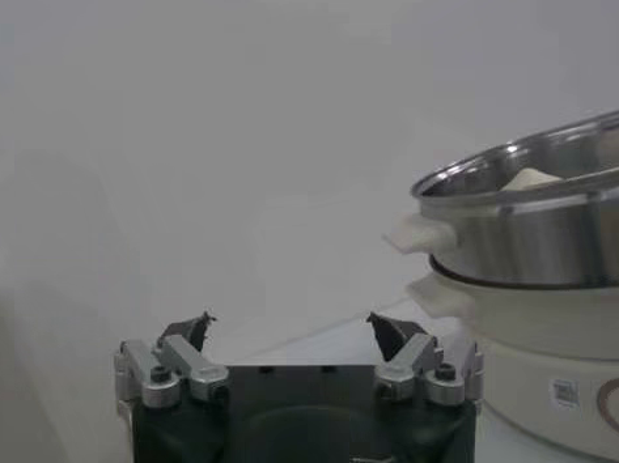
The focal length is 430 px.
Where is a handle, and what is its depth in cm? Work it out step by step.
Pixel: (420, 234)
Edges: (385, 235), (454, 232)
Span in pixels = sqrt((454 - 385)**2 + (235 - 232)**2) = 69 px
Actual span ~ 6.0 cm
Distance = focal length * actual span / span in pixels = 430 * 6.0 / 69 = 37.4 cm
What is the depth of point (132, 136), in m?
0.63
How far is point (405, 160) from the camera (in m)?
0.67
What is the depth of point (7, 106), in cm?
60.2
